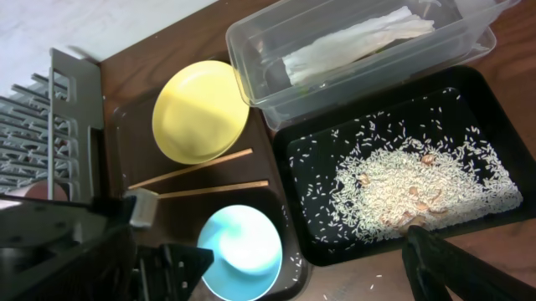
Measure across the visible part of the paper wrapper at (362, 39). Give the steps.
Physical size ≈ 20.1 cm
Edge pixels: (286, 71), (419, 16)
Apparent size = sqrt((419 - 286)^2 + (71 - 16)^2) = 144 px
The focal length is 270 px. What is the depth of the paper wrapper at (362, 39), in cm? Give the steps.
Distance from the camera = focal length * physical size / apparent size = 270 * 20.1 / 144 = 37.7 cm
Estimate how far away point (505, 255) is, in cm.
30.1
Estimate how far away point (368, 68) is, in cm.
31.1
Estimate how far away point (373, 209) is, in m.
0.35
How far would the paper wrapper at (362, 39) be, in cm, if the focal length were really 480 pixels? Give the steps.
Distance from the camera = focal length * physical size / apparent size = 480 * 20.1 / 144 = 67.0 cm
